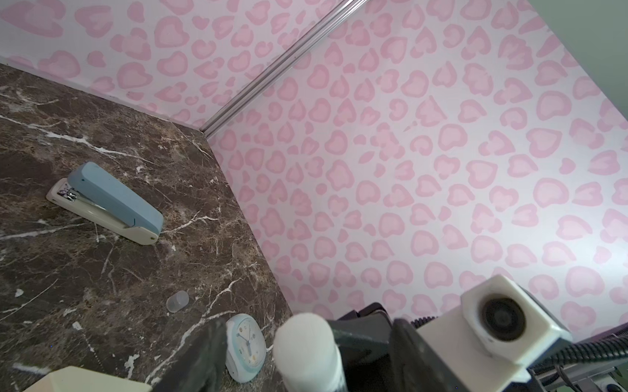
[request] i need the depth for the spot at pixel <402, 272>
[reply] Roughly 71.4 centimetres.
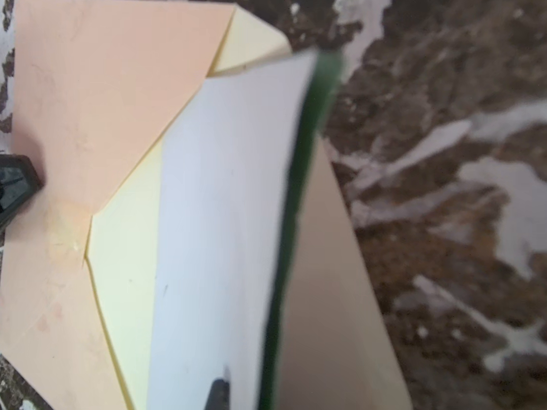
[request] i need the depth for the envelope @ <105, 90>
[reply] Roughly 10.6 centimetres.
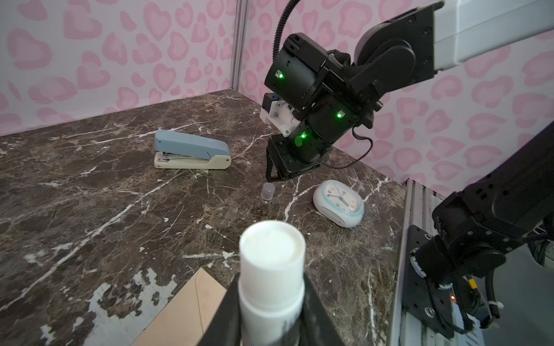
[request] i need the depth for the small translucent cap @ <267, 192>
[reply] Roughly 39.1 centimetres.
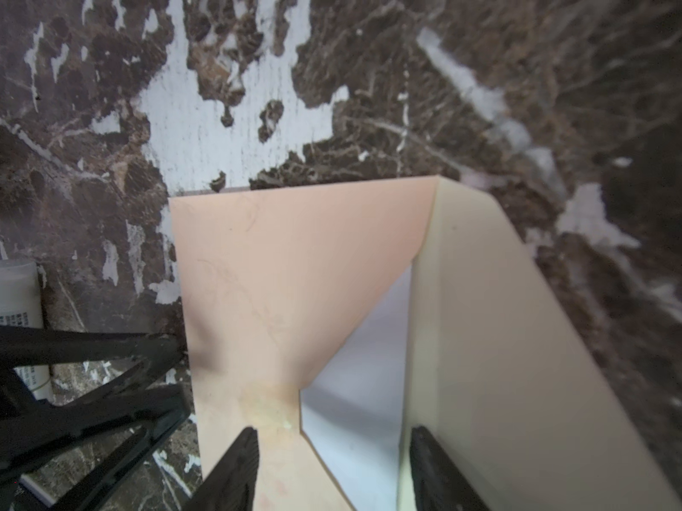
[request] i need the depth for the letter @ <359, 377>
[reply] Roughly 10.1 centimetres.
